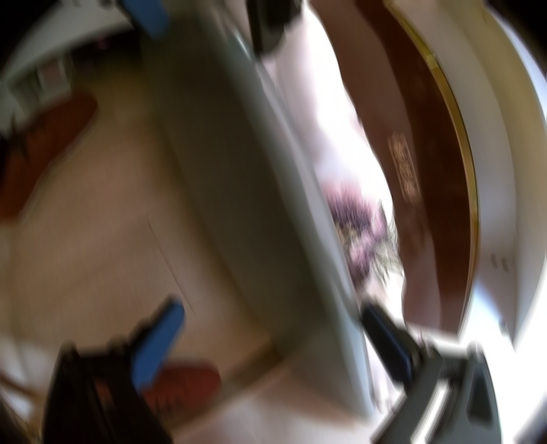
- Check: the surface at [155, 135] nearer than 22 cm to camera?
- No
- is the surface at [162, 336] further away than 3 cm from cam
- Yes
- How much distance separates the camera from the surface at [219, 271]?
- 44.3 cm
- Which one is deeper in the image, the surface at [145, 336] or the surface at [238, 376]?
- The surface at [238, 376]
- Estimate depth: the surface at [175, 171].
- 39.5 cm
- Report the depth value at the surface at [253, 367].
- 43.0 cm
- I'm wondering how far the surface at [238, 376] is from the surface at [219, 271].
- 20.8 cm
